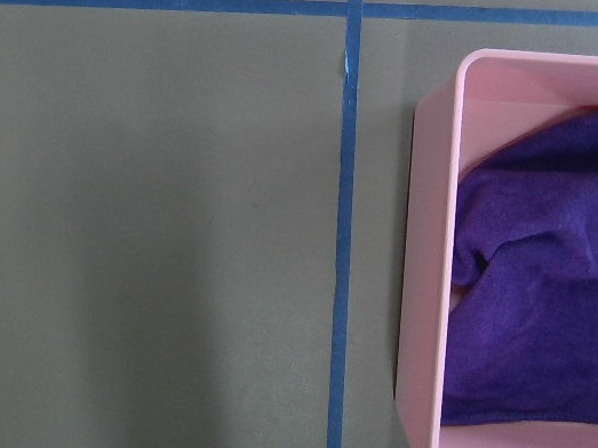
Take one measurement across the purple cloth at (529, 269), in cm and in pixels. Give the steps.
Physical span ≈ 19.7 cm
Opposite edges: (529, 136), (529, 420)
Apparent span = 420 − 136 = 284 px
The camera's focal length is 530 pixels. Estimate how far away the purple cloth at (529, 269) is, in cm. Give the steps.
Distance = focal length × physical span / apparent span = 530 × 19.7 / 284 = 36.8 cm
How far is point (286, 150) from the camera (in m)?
0.37
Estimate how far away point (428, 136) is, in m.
0.33
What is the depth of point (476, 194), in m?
0.35
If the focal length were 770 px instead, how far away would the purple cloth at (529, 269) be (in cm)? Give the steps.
Distance = focal length × physical span / apparent span = 770 × 19.7 / 284 = 53.4 cm
